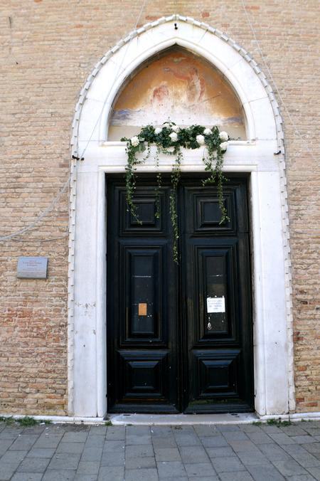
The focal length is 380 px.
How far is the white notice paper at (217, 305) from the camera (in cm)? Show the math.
Opposite edges: (206, 304), (225, 304)
Real span ~ 26.3 cm
Span in the image = 225 - 206 = 19 px
Depth = focal length * real span / span in the image = 380 * 26.3 / 19 = 526.0 cm
